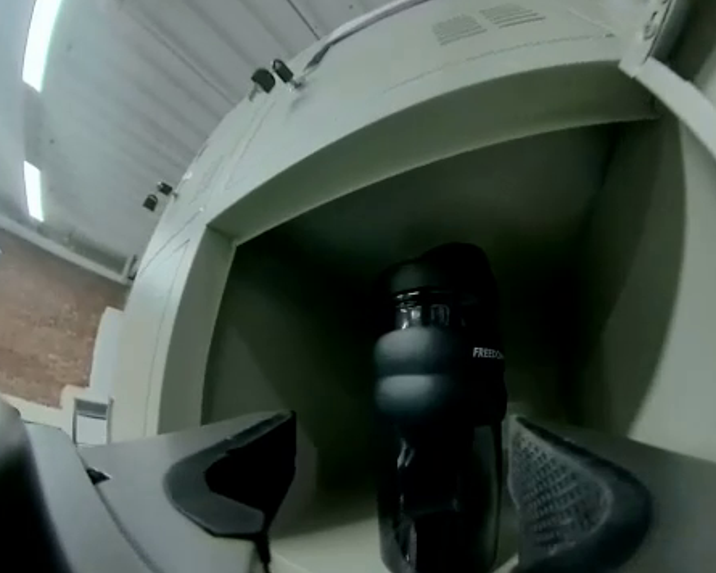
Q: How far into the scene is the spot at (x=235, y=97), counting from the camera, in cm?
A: 141.5 centimeters.
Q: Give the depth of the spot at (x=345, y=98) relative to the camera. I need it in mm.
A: 131 millimeters.
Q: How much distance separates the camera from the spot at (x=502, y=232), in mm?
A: 190 millimeters.
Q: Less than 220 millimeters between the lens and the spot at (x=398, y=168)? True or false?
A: True.
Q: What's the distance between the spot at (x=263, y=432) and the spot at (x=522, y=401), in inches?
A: 16.0 inches.
